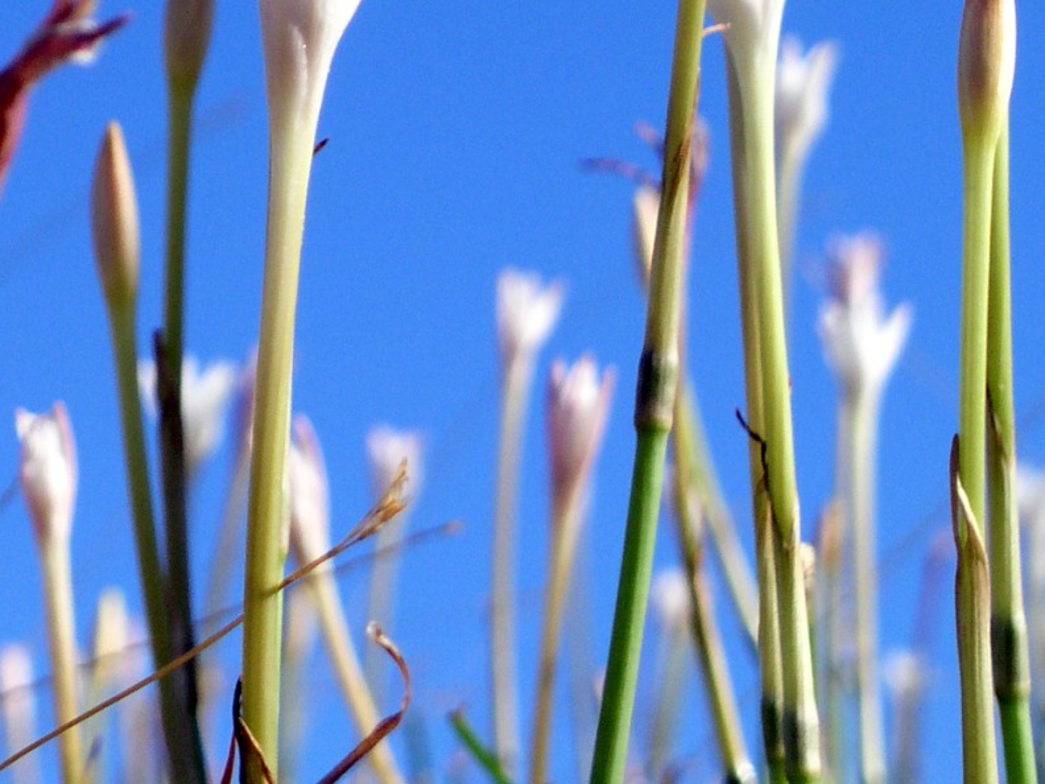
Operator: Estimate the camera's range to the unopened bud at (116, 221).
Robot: ~18.0 inches.
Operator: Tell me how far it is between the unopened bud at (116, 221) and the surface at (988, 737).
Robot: ~6.5 inches.
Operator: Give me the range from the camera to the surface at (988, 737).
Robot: ~17.1 inches.
